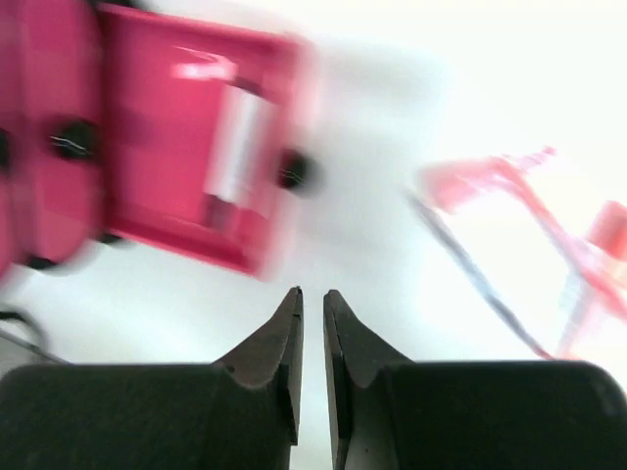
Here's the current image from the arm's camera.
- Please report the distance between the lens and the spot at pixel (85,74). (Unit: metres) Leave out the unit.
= 0.266
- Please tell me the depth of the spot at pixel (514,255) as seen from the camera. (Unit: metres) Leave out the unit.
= 0.272
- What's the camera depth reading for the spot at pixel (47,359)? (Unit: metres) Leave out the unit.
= 0.469
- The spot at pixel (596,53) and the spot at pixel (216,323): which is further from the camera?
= spot at pixel (216,323)
